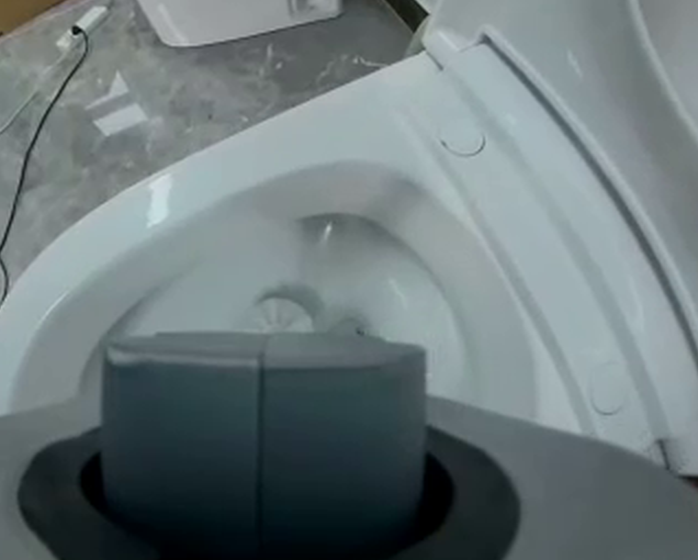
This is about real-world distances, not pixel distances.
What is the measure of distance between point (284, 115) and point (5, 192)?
975 mm

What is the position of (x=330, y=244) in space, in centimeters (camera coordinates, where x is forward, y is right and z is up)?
(34.4, -1.9, 3.6)

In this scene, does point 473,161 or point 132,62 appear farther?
point 132,62

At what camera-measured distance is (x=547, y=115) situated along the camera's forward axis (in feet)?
0.67

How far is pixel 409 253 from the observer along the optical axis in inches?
13.04

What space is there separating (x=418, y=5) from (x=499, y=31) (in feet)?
2.58

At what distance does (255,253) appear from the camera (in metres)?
0.33

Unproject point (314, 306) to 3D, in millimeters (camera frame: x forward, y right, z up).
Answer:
(424, -42, -34)

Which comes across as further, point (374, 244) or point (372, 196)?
point (374, 244)

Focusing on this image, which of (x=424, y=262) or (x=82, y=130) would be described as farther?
(x=82, y=130)

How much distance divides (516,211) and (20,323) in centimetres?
36.6

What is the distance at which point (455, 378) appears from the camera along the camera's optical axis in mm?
337

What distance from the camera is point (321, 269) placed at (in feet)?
1.23

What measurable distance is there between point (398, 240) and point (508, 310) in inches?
4.87

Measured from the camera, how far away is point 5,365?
16.7cm

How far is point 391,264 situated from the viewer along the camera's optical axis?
0.35 metres

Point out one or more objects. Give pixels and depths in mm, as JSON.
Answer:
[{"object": "bowl", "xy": [192, 255], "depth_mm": 253}]

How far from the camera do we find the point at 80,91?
0.68 m
